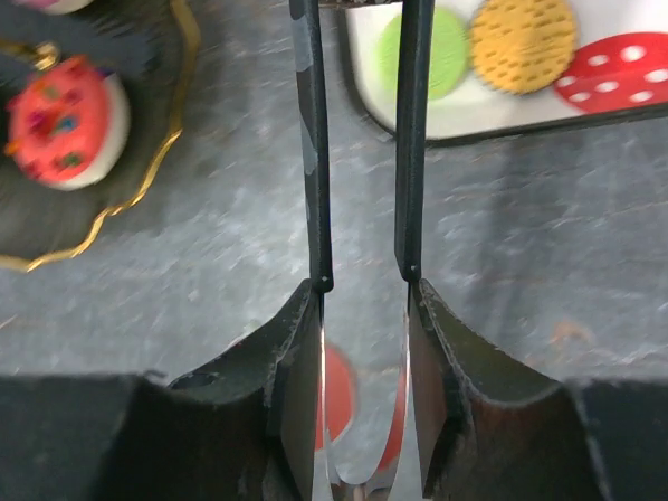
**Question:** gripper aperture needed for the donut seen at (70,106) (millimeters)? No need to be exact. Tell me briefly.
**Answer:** About 70mm, judging by the image.

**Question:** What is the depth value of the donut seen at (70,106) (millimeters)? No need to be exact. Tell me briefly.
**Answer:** Somewhere near 251mm.

